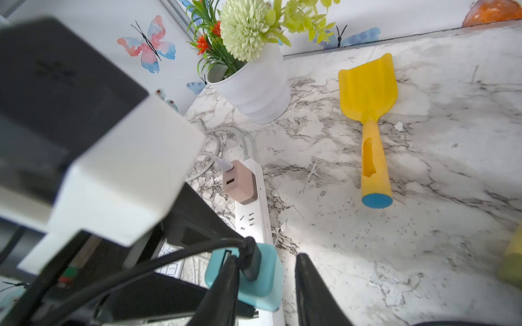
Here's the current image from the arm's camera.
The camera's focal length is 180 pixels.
The in-plane displacement between the gripper axis and the black plug amounts to 6 millimetres left and 2 millimetres up.
The in-plane displacement between the gripper axis and the flower pot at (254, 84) amounts to 14 millimetres left and 63 millimetres up.
The in-plane displacement between the gripper axis and the teal charger at (262, 279) amounts to 1 millimetre left and 10 millimetres down.
The in-plane displacement between the gripper axis and the yellow shovel amounts to 140 millimetres right and 34 millimetres up.
With the gripper as reference, the white power strip sits to the left.
Centering the tool tip on the pink charger at (238, 181) calls for a sideways translation of 30 millimetres left.
To be level with the pink charger at (238, 181), the gripper must still advance 126 millimetres.
The gripper's remaining advance to be level with the flower pot is 231 millimetres.
